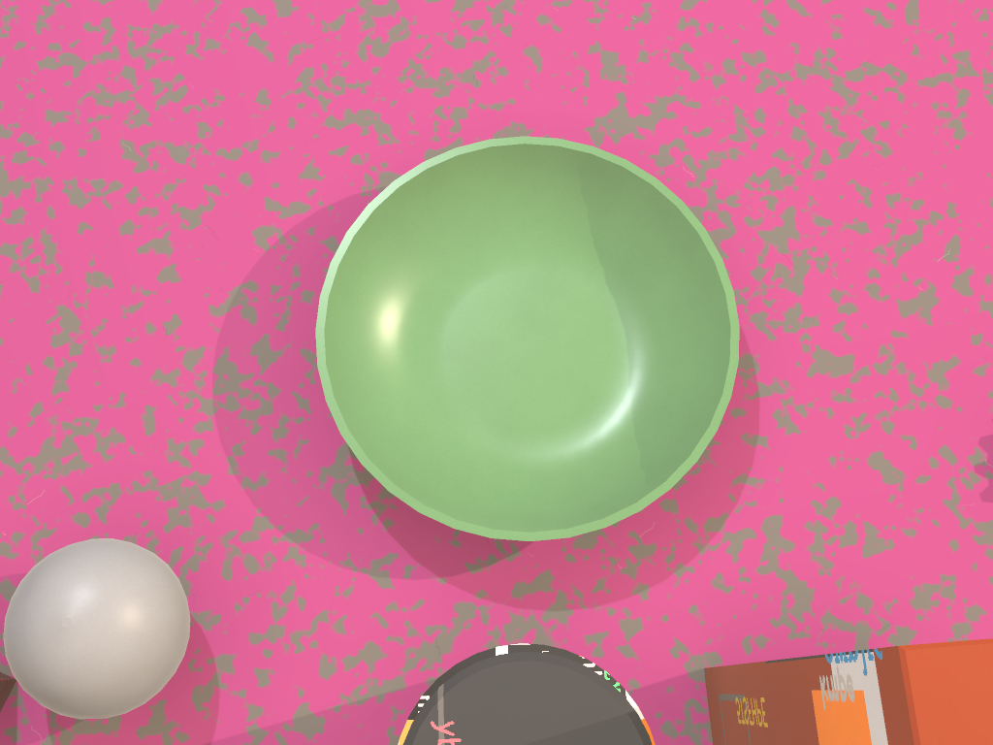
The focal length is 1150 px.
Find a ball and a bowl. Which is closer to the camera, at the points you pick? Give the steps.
Ball: at (97, 629), depth ~ 34.3 cm
Bowl: at (528, 339), depth ~ 42.0 cm
Depths: 34.3 < 42.0
Closer to the camera: ball
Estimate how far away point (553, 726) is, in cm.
24.6
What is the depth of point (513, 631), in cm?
39.6
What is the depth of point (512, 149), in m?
0.414
